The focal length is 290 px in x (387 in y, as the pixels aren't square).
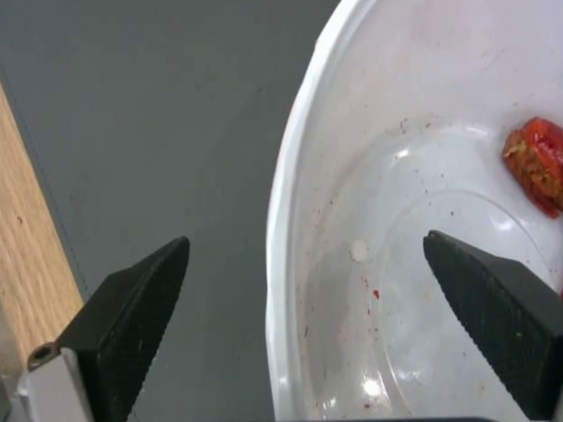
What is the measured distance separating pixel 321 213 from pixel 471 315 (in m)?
0.086

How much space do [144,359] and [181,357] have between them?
6.1 centimetres

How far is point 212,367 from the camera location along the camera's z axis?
145mm

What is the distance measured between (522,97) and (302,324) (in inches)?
6.40

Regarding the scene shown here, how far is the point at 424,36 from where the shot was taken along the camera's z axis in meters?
0.133

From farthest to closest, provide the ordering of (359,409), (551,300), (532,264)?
(532,264) > (359,409) > (551,300)

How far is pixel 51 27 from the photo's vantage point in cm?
17.7

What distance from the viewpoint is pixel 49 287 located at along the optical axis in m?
0.146

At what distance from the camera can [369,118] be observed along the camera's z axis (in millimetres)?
162

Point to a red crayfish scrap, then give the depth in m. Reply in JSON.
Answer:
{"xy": [539, 164], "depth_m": 0.167}

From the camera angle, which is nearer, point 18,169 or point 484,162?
point 18,169

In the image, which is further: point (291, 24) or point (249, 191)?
point (291, 24)

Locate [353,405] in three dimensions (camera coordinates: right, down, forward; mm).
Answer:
(37, 75, 148)

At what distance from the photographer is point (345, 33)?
0.085 meters

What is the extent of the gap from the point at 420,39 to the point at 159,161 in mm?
143

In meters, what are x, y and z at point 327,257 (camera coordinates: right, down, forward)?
(0.026, 0.019, 0.163)

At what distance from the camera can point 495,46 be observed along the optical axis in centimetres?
15.1

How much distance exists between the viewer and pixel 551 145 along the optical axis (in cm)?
16.3
